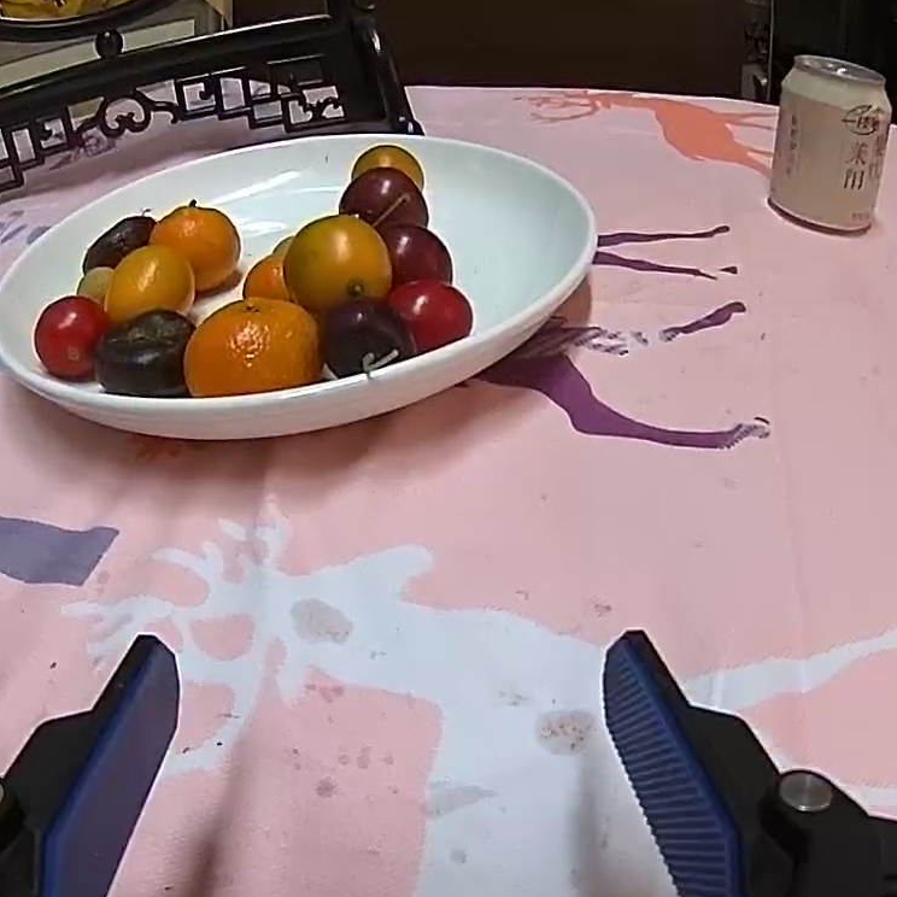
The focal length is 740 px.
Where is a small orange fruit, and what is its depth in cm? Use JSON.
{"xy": [256, 344], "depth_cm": 22.2}
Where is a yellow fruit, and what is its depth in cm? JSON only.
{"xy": [154, 279], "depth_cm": 27.2}
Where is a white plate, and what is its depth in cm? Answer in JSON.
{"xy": [516, 230], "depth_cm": 32.0}
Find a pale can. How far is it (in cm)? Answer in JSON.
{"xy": [831, 132], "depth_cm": 30.9}
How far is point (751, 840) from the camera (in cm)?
6.9
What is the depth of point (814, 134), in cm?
31.6
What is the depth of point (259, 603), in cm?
19.4
